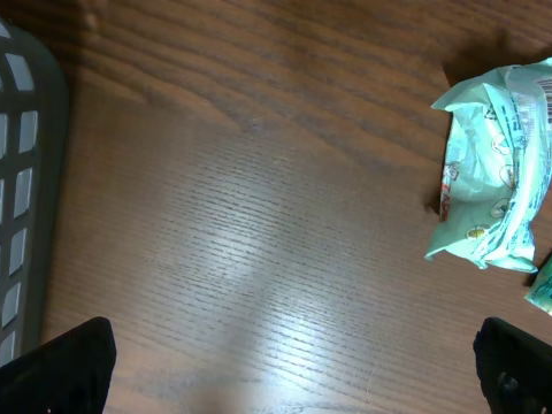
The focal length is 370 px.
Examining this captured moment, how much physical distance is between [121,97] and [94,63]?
0.080ft

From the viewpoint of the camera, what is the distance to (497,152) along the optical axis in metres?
0.187

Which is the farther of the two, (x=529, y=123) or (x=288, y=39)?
(x=288, y=39)

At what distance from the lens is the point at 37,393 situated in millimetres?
75

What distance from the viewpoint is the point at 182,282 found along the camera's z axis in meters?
0.272

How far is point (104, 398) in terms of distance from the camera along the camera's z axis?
0.097m

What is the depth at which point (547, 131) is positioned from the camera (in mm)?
183

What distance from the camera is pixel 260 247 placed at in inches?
10.14

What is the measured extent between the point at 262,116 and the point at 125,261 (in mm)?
144

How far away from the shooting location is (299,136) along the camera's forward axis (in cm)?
23.3

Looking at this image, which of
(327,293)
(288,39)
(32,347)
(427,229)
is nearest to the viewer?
(288,39)

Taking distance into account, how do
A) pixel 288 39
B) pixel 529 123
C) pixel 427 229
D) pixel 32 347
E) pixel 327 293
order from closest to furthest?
pixel 529 123
pixel 288 39
pixel 427 229
pixel 327 293
pixel 32 347

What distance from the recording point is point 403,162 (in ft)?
0.755

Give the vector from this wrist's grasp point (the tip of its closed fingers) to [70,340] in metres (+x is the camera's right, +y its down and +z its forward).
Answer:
(-0.049, -0.004, -0.011)

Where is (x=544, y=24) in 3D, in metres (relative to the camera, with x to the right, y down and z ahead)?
(0.149, -0.101, 0.199)

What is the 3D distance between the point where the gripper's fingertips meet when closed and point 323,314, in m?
0.181

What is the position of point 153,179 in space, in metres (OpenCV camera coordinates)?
(-0.081, -0.018, 0.252)

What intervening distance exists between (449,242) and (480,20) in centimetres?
12.6

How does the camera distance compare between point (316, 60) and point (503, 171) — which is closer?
point (503, 171)

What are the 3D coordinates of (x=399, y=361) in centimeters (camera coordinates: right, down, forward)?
(9.2, 11.5, 27.2)

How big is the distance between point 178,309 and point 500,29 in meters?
0.276

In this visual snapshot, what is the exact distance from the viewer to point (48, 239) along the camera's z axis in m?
0.265

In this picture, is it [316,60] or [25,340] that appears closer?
[316,60]

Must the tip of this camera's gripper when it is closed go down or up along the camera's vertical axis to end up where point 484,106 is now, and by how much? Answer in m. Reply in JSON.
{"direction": "up", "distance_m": 0.084}

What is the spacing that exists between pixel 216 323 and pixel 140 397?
10.0 cm

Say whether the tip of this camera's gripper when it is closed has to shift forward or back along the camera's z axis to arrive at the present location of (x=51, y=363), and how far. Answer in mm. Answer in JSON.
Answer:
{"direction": "back", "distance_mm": 17}

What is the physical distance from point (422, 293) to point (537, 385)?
198mm
